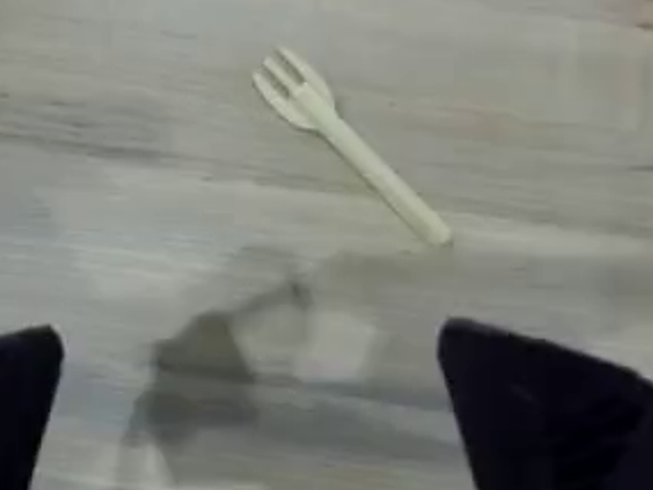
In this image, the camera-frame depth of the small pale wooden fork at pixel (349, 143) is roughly 36.8cm.
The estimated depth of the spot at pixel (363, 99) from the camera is 37.7cm.
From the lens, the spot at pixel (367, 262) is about 37.3cm away.
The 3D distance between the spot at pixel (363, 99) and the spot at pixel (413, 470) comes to 16.5cm.
